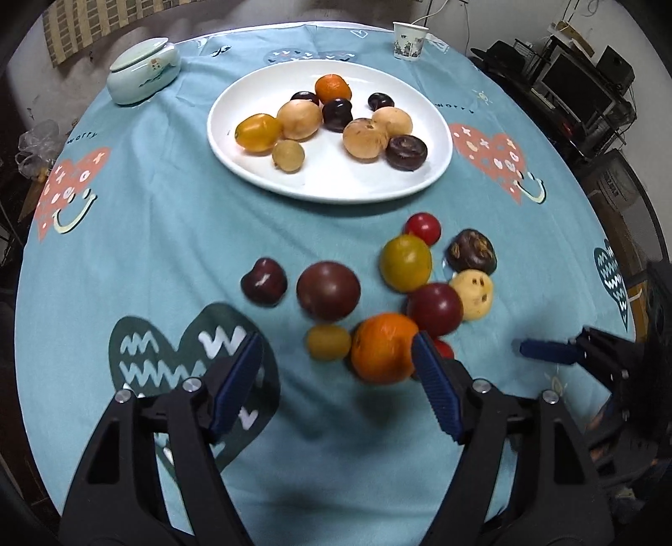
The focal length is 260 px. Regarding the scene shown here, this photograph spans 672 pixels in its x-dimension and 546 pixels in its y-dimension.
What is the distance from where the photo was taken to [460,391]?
0.072 metres

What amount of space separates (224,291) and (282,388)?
0.255ft

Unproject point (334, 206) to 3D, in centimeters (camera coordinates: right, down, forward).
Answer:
(-0.1, -4.9, 20.9)

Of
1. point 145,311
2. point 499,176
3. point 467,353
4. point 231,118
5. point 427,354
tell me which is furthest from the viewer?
point 499,176

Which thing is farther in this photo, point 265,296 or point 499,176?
point 499,176

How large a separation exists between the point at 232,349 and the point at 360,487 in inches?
5.21

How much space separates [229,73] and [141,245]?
0.300 metres

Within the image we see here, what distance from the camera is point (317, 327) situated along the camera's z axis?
15.8cm

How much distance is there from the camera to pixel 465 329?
18.5cm

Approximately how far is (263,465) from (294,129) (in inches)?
10.71

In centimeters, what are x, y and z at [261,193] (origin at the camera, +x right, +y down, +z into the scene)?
(-6.2, -6.0, 20.2)

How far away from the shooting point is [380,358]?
0.442 feet

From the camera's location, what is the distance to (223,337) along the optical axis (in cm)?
15.7

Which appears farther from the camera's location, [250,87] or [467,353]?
[250,87]

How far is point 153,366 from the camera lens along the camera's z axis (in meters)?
0.140

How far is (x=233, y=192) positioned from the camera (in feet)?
0.664

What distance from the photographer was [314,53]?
1.126ft
